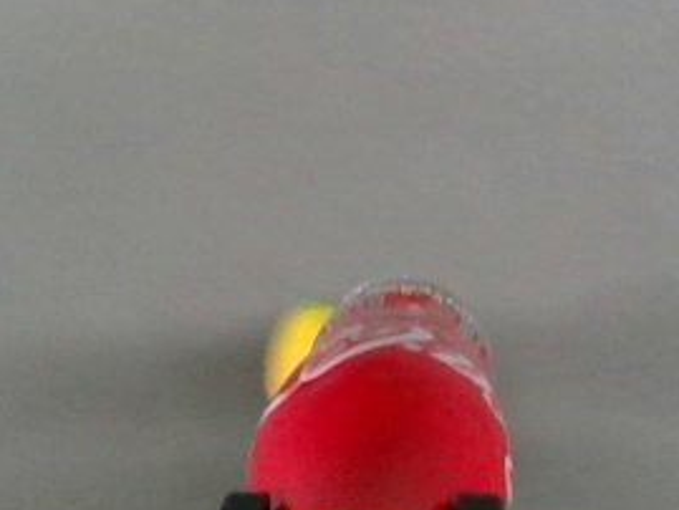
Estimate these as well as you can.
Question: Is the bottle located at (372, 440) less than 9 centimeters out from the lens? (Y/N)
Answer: N.

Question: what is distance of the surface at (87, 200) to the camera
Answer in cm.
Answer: About 41.1 centimeters.

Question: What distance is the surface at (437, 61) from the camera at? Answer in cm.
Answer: About 38.0 centimeters.

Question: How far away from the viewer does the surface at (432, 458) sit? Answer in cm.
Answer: About 15.3 centimeters.

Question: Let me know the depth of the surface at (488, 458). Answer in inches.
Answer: About 6.6 inches.

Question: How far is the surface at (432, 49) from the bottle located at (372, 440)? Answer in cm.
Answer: About 25.3 centimeters.

